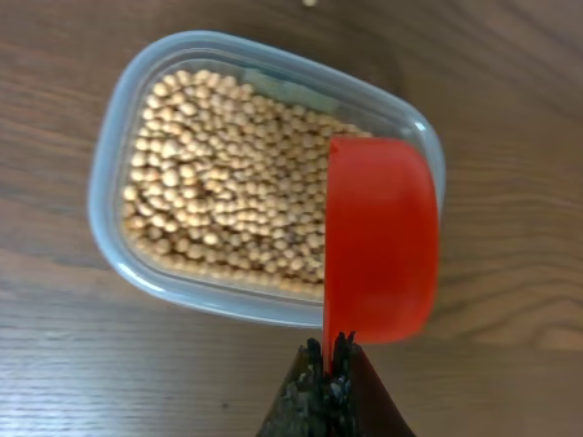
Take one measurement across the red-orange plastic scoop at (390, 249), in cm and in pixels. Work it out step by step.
Physical span: about 3.0 cm
Endpoints: (325, 248), (436, 250)
Span in the image = sqrt((436 - 325)^2 + (250 - 248)^2) = 111 px
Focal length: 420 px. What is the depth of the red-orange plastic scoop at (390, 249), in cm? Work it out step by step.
Distance from the camera = focal length * physical span / span in the image = 420 * 3.0 / 111 = 11.4 cm
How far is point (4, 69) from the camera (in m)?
0.210
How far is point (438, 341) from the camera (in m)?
0.311
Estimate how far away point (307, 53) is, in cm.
26.7
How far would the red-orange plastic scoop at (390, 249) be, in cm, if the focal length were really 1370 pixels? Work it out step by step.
Distance from the camera = focal length * physical span / span in the image = 1370 * 3.0 / 111 = 37.0 cm
